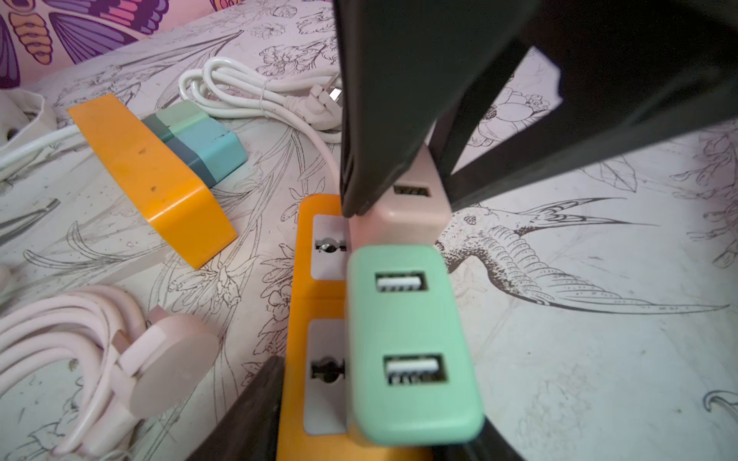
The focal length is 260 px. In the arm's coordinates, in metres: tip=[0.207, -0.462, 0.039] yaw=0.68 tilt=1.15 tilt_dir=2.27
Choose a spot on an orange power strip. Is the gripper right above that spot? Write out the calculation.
Orange power strip: pixel (295, 319)
Going straight down, the gripper lands at: (359, 387)
Offset right in the image ≈ -0.021 m
Offset up in the image ≈ 0.012 m
Image right, in the arm's axes = (cos(yaw), sin(yaw)) = (cos(0.68), sin(0.68)) = (0.778, 0.629)
Image up, in the arm's axes = (-sin(yaw), cos(yaw)) = (-0.629, 0.778)
Move = offset right × image right + offset up × image up = -0.021 × (0.778, 0.629) + 0.012 × (-0.629, 0.778) = (-0.024, -0.004) m
New position = tip + move = (0.207, -0.462) + (-0.024, -0.004) = (0.183, -0.466) m
Distance to move = √((-0.024)² + (-0.004)²) = 0.024 m
Lined up (within 0.02 m)? 0.024 ≥ 0.02, so no
